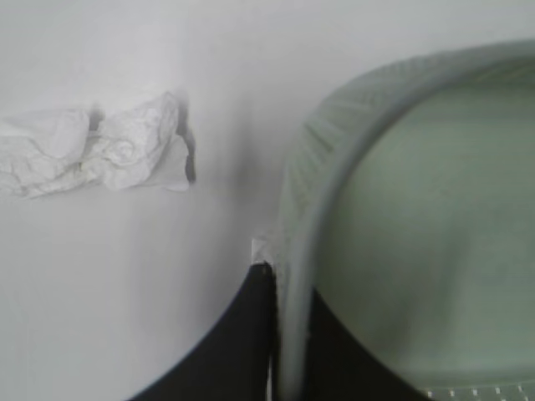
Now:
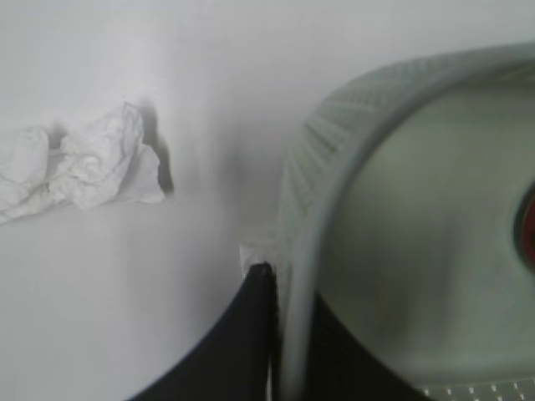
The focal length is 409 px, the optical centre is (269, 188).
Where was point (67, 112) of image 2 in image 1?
[105, 97]
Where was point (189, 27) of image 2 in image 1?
[228, 29]
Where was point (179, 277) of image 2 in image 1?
[192, 264]
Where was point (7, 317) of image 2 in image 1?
[25, 287]
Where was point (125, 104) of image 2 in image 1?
[166, 94]
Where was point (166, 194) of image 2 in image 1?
[190, 184]
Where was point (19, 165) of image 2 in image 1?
[59, 143]
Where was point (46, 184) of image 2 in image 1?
[79, 163]
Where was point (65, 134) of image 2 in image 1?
[102, 117]
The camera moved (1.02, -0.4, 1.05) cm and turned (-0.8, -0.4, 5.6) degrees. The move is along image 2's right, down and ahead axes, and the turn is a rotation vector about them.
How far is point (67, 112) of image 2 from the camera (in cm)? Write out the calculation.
Match in image 1: (105, 97)
Lens distortion: small
Corrected for the turn = (105, 97) rotated by (0.8, 0.4, -5.6) degrees = (99, 108)
Parallax in x = 99 − 67 = 32 px
Pixels from centre = 99 − 269 = -170 px
Depth = (focal length × move right − pixels from centre × move ahead) ÷ parallax = (409 × 1.02 − (-170) × 1.05) ÷ 32 = (417.18 − (-178.5)) ÷ 32 = 595.68 ÷ 32 = 18.6 cm
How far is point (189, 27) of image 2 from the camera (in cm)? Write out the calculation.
Match in image 1: (228, 29)
Lens distortion: small
Corrected for the turn = (228, 29) rotated by (0.8, 0.4, -5.6) degrees = (215, 27)
Parallax in x = 215 − 189 = 26 px
Pixels from centre = 215 − 269 = -54 px
Depth = (focal length × move right − pixels from centre × move ahead) ÷ parallax = (409 × 1.02 − (-54) × 1.05) ÷ 26 = (417.18 − (-56.7)) ÷ 26 = 473.88 ÷ 26 = 18.2 cm
